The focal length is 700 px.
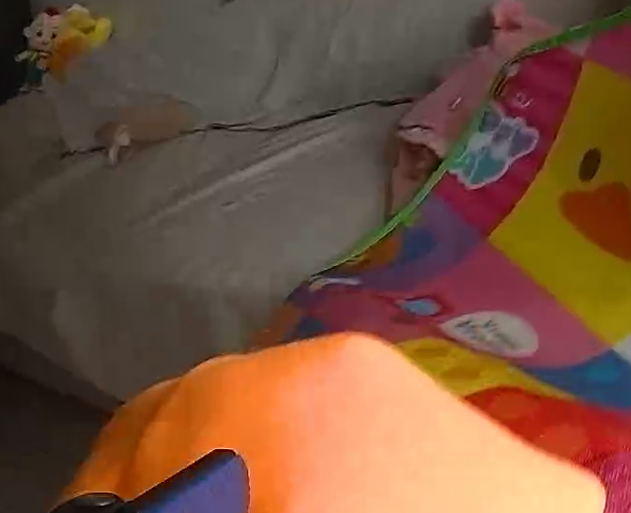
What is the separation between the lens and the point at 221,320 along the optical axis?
865mm

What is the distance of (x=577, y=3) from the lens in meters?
0.982

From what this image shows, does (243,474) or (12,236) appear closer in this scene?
(243,474)

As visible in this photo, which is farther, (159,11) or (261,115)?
(159,11)

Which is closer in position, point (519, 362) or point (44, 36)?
point (519, 362)

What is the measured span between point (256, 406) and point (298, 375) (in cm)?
1.6

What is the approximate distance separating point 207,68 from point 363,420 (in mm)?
1551

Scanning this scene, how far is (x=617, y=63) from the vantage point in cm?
54.0

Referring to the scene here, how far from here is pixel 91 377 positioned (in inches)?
47.36

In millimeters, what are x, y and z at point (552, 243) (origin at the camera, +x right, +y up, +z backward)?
(207, 12, -591)

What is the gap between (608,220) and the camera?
55.2 centimetres

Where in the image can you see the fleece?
(372, 483)

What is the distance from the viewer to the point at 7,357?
1.720m

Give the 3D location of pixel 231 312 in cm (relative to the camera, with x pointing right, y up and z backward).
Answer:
(-10.3, -6.6, -84.4)

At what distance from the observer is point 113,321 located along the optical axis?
41.99 inches

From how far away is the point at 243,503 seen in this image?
0.425ft

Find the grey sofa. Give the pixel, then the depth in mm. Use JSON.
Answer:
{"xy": [165, 201], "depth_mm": 1180}

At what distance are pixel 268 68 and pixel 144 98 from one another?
1.280ft

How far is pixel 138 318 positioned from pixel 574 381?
27.89 inches
